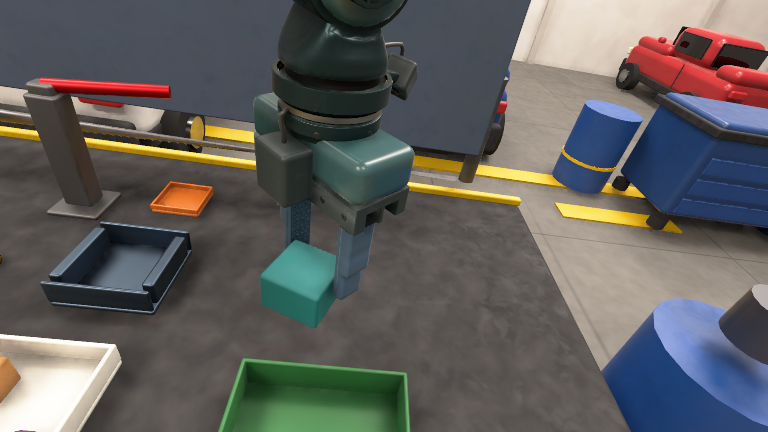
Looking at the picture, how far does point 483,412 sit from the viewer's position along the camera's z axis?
476mm

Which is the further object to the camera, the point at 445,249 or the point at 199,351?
the point at 445,249

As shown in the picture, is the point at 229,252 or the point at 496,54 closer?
the point at 229,252

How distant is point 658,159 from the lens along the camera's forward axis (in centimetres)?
233.5

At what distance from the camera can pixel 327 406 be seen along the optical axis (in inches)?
17.56

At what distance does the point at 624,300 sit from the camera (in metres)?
1.826

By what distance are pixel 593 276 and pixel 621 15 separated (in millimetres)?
5510

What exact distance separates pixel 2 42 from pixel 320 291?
839mm

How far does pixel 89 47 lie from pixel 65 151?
235 millimetres

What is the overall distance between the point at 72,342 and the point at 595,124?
2.695 m

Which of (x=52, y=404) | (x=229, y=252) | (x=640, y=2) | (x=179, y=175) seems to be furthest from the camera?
(x=640, y=2)

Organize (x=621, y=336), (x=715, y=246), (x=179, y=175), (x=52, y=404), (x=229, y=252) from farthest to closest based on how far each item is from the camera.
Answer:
(x=715, y=246) → (x=621, y=336) → (x=179, y=175) → (x=229, y=252) → (x=52, y=404)

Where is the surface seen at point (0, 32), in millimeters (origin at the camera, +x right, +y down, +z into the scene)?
(-677, -324, 673)

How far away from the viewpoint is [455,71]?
0.714 m

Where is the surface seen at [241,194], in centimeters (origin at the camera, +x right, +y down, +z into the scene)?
(-28.4, -4.3, 76.1)

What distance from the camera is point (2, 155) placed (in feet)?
2.425

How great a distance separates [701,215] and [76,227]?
2.888 metres

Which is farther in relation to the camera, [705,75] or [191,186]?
[705,75]

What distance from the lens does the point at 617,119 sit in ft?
7.634

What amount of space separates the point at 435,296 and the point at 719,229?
2905mm

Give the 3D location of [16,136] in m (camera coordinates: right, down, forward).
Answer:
(-0.762, -0.165, 0.790)

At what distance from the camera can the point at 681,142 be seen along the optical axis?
86.04 inches

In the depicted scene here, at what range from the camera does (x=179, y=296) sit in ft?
1.780
